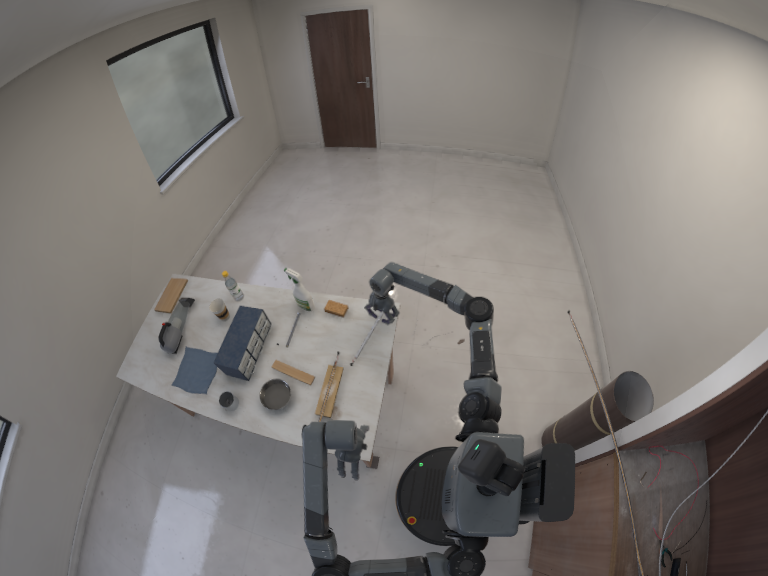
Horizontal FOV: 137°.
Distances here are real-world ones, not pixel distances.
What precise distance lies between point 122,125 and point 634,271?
405.1 centimetres

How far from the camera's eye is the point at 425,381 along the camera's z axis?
219.2 cm

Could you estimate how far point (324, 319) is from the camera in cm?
159.9

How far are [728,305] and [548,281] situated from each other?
1.804 meters

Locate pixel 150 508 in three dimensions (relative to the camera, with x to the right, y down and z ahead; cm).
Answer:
(-172.7, 163.1, 153.4)

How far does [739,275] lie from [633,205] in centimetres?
117.8

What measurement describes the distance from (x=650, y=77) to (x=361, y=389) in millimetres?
2790

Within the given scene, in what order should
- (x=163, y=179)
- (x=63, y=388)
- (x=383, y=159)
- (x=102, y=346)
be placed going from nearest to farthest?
(x=63, y=388) < (x=102, y=346) < (x=163, y=179) < (x=383, y=159)

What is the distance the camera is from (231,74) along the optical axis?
9.411ft

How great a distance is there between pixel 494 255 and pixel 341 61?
301.6cm

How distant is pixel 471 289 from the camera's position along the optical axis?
2.677 m

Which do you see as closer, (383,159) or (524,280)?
(524,280)

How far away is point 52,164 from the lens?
119.8 centimetres

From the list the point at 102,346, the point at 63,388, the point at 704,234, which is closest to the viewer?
the point at 704,234

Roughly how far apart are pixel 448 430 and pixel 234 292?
158.0 cm

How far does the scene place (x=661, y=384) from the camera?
135.8cm

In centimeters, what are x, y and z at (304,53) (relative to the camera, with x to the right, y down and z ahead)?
(-101.6, -299.6, 326.8)

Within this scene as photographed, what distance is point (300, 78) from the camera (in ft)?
11.685

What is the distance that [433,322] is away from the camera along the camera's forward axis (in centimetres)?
249.3

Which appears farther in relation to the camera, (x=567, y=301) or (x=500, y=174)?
(x=500, y=174)

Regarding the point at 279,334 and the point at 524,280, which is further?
the point at 524,280

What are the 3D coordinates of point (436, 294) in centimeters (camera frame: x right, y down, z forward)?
(20.0, 2.5, 121.8)

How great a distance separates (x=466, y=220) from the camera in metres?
3.236
